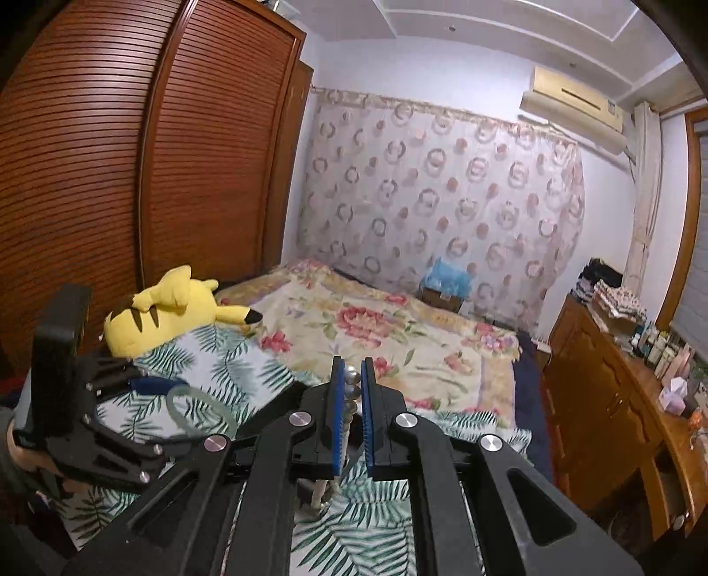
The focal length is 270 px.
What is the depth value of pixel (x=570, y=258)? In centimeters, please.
155.7
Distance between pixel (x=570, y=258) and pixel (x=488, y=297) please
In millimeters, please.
759
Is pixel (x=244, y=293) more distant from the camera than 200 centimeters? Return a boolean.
False
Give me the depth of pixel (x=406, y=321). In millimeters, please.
1302
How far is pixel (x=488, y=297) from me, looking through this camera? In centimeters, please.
191.9
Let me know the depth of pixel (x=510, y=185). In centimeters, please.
161.6
